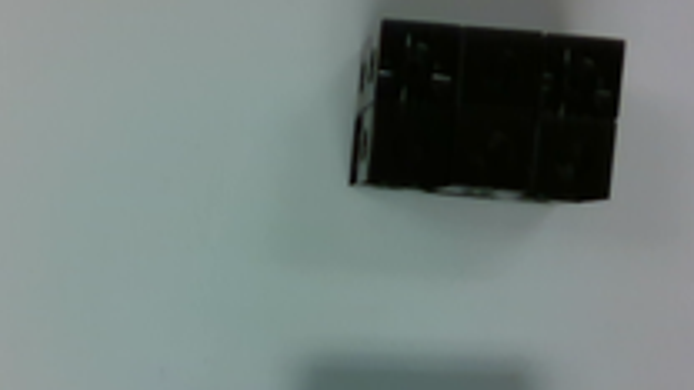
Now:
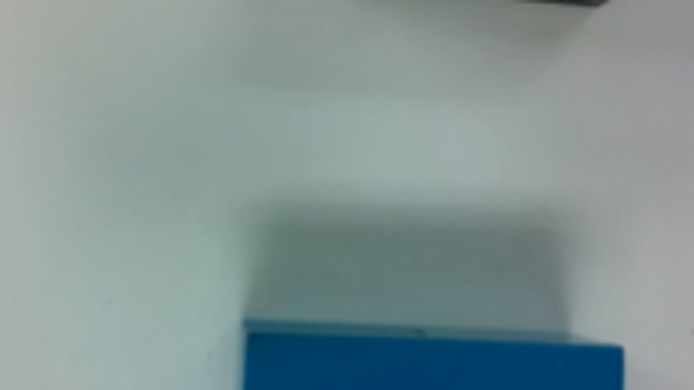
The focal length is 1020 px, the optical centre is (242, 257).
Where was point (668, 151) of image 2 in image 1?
[614, 314]
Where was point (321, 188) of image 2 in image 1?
[348, 342]
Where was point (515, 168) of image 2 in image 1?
[496, 327]
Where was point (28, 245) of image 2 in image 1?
[124, 386]
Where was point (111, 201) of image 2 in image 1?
[187, 353]
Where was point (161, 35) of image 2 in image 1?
[226, 227]
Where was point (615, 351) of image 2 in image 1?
out of view
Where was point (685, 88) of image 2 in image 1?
[627, 266]
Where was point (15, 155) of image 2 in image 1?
[115, 318]
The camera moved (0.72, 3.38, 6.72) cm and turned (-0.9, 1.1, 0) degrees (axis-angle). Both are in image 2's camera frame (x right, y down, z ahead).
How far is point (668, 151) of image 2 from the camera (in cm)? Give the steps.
Match in image 1: (614, 314)
Lens distortion: small
Without the rotation = (614, 314) rotated by (0.9, -1.1, 0) degrees = (592, 298)
Parallax in y = 298 − 151 = 147 px
Pixels from centre = 298 − 257 = 41 px
Depth = (focal length × move down − pixels from centre × move ahead) / parallax = (1020 × 3.38 − 41 × 6.72) / 147 = (3447.6 − 275.52) / 147 = 3172.08 / 147 = 21.6 cm
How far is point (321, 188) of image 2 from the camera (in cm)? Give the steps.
Match in image 1: (348, 342)
Lens distortion: small
Without the rotation = (348, 342) rotated by (0.9, -1.1, 0) degrees = (328, 326)
Parallax in y = 326 − 188 = 138 px
Pixels from centre = 326 − 257 = 69 px
Depth = (focal length × move down − pixels from centre × move ahead) / parallax = (1020 × 3.38 − 69 × 6.72) / 138 = (3447.6 − 463.68) / 138 = 2983.92 / 138 = 21.6 cm
